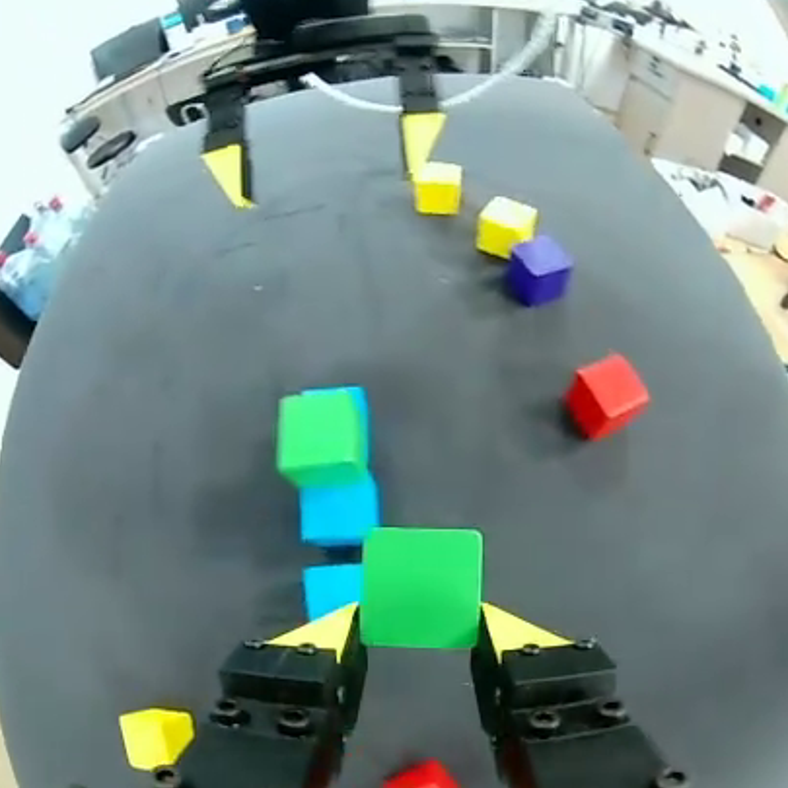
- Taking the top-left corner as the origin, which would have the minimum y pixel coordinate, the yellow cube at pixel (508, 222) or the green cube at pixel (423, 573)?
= the yellow cube
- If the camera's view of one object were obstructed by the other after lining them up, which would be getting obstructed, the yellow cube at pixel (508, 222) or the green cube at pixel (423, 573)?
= the yellow cube
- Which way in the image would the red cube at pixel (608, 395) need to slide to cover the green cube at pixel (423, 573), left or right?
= left
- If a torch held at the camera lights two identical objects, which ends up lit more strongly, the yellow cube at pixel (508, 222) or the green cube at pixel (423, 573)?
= the green cube
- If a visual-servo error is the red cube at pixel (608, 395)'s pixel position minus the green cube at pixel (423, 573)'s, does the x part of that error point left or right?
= right
